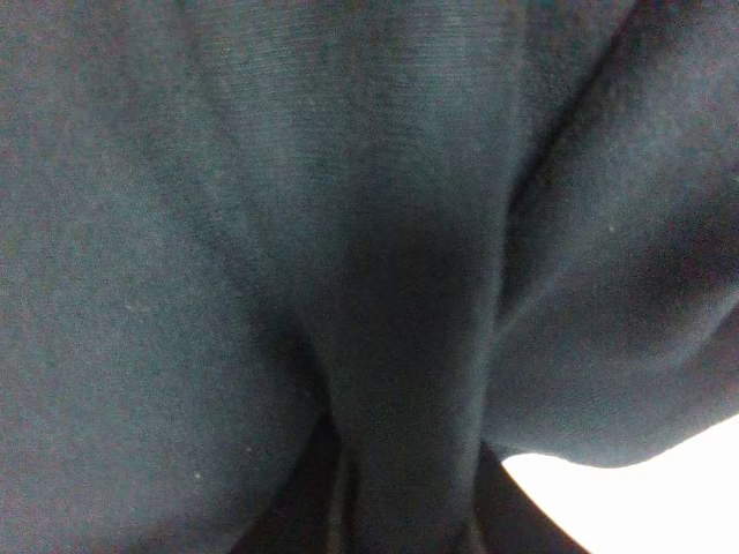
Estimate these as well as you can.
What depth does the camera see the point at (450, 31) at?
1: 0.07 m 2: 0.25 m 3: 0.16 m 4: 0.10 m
1
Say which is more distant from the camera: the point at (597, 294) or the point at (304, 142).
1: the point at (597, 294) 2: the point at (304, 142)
1
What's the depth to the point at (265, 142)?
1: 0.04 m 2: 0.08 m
2
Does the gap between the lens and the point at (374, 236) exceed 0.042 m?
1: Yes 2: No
1
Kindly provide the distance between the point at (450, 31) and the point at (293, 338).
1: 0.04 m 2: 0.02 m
1
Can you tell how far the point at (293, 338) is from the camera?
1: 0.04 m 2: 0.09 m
2
